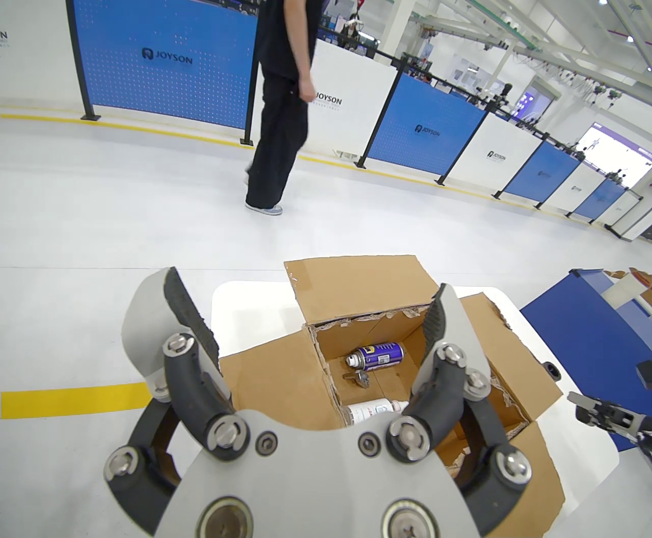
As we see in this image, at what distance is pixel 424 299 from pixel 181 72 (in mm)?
2840

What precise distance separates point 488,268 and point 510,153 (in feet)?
8.62

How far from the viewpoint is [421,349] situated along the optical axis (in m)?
0.54

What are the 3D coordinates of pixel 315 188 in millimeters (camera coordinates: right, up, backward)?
(-12, 882, -2462)

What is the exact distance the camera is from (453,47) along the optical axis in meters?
5.17

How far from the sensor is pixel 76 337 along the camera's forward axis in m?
0.96

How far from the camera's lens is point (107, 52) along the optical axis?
1795 millimetres

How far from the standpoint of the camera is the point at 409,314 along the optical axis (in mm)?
433

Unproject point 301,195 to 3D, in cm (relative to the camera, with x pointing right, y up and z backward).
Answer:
(-14.0, 74.9, -227.9)

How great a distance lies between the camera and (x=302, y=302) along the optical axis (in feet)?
1.17

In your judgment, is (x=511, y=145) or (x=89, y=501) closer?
(x=89, y=501)

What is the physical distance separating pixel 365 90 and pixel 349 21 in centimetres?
242.5

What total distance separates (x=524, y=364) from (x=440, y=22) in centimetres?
765.0

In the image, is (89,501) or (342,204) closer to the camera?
(89,501)

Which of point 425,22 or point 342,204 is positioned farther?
point 425,22

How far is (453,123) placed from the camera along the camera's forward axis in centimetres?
312.1

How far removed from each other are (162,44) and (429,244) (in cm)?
296.0

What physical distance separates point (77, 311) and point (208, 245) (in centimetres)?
70.6

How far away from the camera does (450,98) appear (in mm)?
2872

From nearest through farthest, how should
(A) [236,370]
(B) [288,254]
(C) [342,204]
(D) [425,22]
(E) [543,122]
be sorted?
(A) [236,370] < (B) [288,254] < (C) [342,204] < (D) [425,22] < (E) [543,122]

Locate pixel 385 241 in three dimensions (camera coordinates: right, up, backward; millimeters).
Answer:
(622, 303, -2195)

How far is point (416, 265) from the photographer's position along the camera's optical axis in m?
0.51

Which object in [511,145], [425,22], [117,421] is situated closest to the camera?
[117,421]
